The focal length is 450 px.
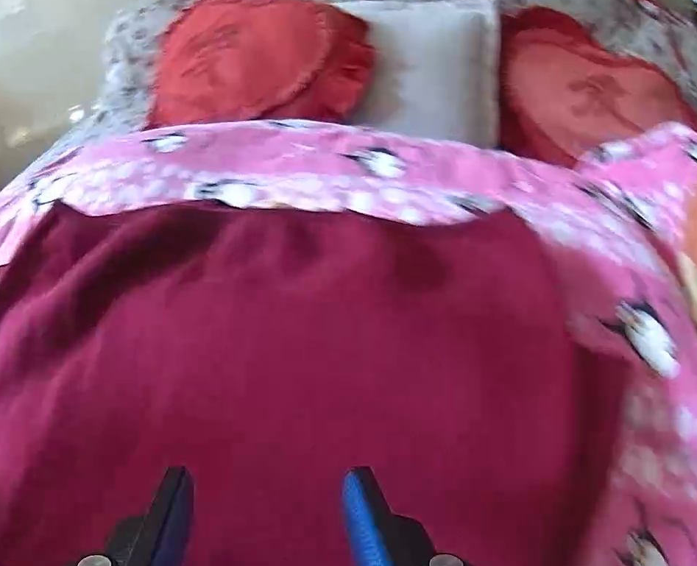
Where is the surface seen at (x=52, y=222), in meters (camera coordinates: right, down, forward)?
(-0.214, -0.054, 0.284)

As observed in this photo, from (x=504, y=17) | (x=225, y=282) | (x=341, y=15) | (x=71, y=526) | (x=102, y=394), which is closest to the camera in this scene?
(x=71, y=526)

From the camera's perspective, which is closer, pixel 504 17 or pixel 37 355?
pixel 37 355

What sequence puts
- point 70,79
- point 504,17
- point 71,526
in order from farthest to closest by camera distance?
1. point 70,79
2. point 504,17
3. point 71,526

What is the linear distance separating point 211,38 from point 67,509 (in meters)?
0.724

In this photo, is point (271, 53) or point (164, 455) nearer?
point (164, 455)

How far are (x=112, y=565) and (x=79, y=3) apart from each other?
4.864 feet

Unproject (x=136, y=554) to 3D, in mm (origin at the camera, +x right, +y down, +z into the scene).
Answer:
(-38, 50, 66)

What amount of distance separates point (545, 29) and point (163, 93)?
69.6 centimetres

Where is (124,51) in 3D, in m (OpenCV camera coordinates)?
(-0.437, -0.518, 0.798)

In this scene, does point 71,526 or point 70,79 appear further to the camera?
point 70,79

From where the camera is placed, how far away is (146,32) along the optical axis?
783 mm

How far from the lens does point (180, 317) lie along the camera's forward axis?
23.3 centimetres

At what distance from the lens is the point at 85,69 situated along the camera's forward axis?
113.9cm

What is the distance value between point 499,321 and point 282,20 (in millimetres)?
603

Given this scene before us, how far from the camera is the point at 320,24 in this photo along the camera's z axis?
1.965ft

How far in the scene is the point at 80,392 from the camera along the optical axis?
207 mm

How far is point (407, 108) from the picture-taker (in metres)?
0.647

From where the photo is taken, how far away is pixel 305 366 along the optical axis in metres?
0.210

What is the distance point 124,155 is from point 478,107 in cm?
54.4

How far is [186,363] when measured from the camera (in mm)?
214

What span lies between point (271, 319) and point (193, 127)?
0.279 metres

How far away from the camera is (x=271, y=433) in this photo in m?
0.191
